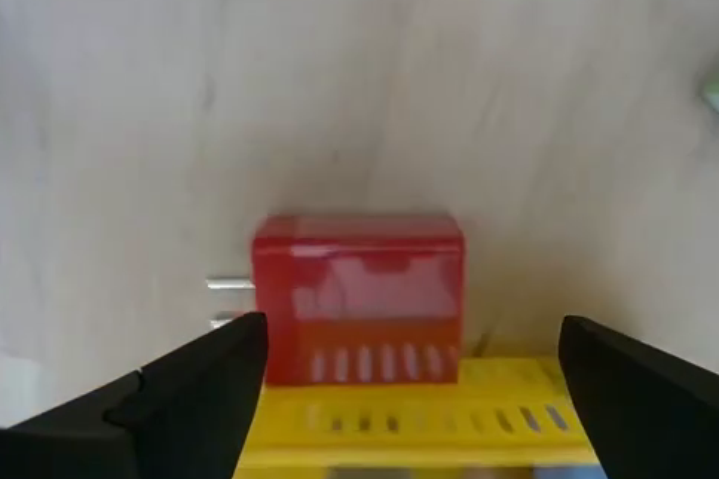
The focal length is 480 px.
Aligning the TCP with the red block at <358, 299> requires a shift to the left.
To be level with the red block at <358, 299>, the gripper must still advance 2 centimeters.
